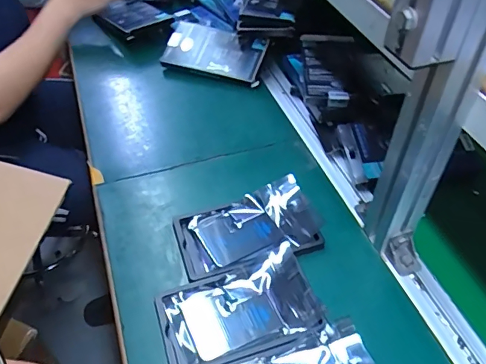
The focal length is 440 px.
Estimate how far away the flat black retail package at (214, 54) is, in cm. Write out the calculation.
Edges: (168, 40), (261, 63)
Physical size ≈ 16.4 cm
Size in the image = sqrt((261 - 168)^2 + (63 - 40)^2) = 96 px
Depth = focal length * physical size / size in the image = 440 * 16.4 / 96 = 75.2 cm
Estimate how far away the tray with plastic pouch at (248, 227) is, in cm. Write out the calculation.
Edges: (179, 251), (315, 212)
Physical size ≈ 16.6 cm
Size in the image = sqrt((315 - 179)^2 + (251 - 212)^2) = 141 px
Depth = focal length * physical size / size in the image = 440 * 16.6 / 141 = 51.8 cm
